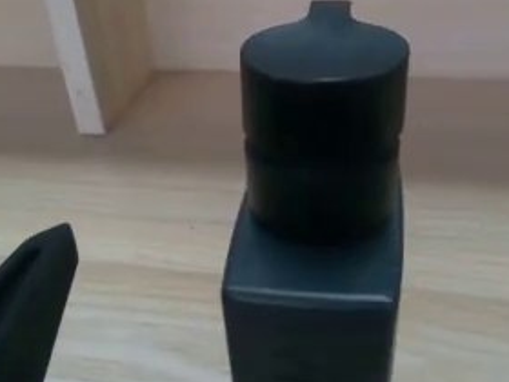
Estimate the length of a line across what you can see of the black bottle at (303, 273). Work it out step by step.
True size ≈ 3.3 cm
Endpoints: (225, 267), (401, 281)
Apparent size = √((401 − 225)² + (281 − 267)²) = 177 px
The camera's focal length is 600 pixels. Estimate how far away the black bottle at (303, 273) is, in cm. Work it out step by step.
Depth = focal length × true size / apparent size = 600 × 3.3 / 177 = 11.2 cm
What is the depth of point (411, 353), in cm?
22.2
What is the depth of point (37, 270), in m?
0.10
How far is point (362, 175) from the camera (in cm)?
10.9
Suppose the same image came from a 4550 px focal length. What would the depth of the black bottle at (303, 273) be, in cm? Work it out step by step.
Depth = focal length × true size / apparent size = 4550 × 3.3 / 177 = 84.8 cm
